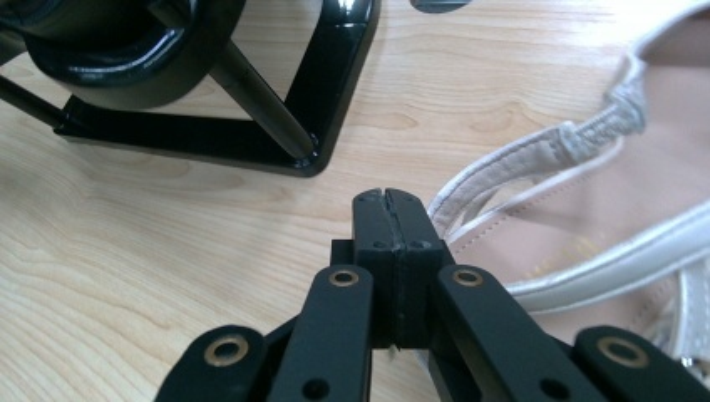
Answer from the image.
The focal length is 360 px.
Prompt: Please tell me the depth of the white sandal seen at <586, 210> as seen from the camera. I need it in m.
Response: Around 0.156 metres.

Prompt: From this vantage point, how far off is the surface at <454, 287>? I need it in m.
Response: It's roughly 0.071 metres from the lens.

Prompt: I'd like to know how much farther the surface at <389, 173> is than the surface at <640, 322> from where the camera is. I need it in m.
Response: Roughly 0.077 metres farther from the camera.

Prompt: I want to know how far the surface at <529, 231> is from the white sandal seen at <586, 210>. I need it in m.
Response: Approximately 0.025 metres.

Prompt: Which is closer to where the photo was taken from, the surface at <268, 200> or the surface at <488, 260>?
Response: the surface at <488, 260>

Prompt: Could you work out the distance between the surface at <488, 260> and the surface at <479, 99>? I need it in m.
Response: approx 0.087 metres

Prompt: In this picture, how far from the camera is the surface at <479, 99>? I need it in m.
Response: It's roughly 0.194 metres from the lens.

